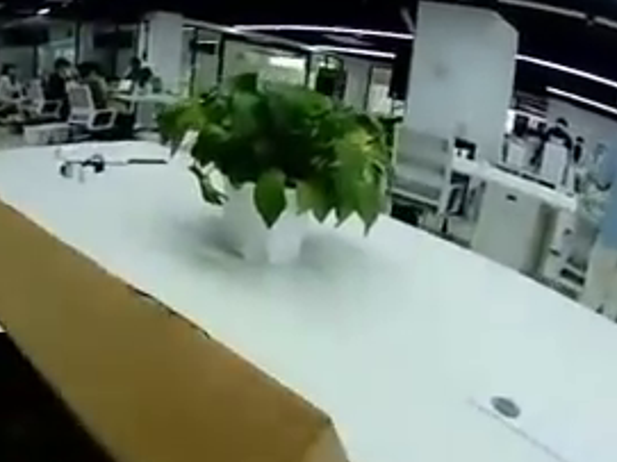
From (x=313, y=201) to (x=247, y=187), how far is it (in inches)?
4.12

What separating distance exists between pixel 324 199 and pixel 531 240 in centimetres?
268.4

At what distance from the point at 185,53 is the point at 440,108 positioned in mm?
3316

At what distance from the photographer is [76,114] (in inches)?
187.61

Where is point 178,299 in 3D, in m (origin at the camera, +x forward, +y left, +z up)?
(0.593, 0.165, -0.087)

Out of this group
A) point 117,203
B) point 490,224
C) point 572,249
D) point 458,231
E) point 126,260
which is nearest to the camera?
point 126,260

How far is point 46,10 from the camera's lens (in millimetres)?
5395

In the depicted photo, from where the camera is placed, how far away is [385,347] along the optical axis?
58.2cm

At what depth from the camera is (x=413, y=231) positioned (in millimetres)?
1158

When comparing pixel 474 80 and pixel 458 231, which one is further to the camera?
pixel 474 80

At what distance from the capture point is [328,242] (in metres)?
0.94

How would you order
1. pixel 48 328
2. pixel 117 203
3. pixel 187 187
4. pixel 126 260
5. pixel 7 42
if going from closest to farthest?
pixel 48 328, pixel 126 260, pixel 117 203, pixel 187 187, pixel 7 42

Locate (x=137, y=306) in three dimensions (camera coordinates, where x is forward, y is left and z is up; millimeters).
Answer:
(145, 54, -24)

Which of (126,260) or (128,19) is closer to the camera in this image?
(126,260)

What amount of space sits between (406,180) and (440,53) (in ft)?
9.35

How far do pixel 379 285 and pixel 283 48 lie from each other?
573.8 cm

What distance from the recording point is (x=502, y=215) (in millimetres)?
3034

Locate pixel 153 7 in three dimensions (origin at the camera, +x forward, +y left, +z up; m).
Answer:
(5.995, 1.934, 3.206)

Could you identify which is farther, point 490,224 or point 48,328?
point 490,224

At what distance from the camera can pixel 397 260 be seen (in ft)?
2.99

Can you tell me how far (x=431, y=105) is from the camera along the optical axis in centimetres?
558.8

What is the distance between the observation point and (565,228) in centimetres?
292.4

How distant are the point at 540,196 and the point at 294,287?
268.5 centimetres
